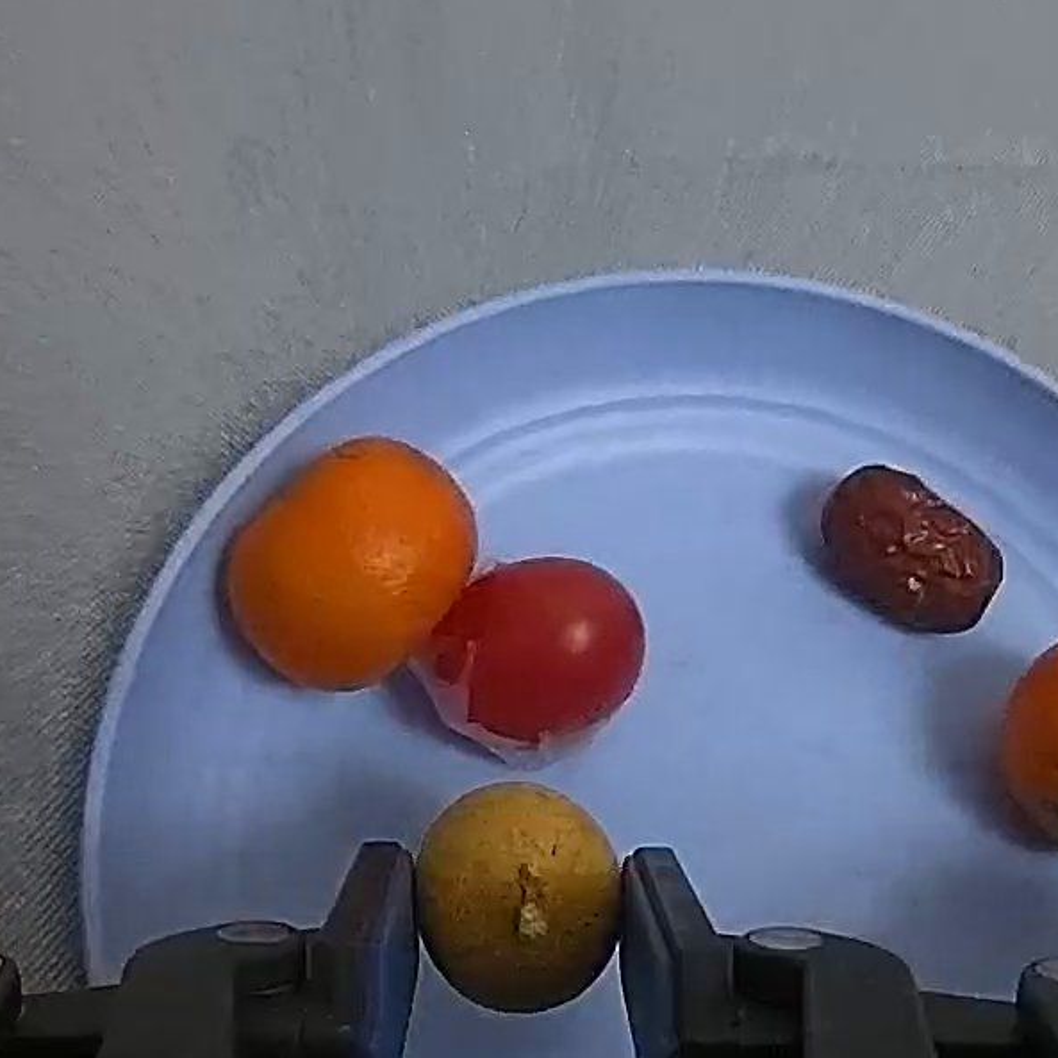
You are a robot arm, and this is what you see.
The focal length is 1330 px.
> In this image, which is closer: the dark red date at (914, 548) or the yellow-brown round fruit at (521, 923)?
The yellow-brown round fruit
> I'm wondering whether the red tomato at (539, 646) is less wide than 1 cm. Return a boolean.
False
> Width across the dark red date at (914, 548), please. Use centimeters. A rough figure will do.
2 cm
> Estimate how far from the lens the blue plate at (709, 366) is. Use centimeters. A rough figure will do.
23 cm
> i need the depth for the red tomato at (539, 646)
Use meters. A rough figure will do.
0.19 m
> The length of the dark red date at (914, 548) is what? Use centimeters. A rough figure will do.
3 cm
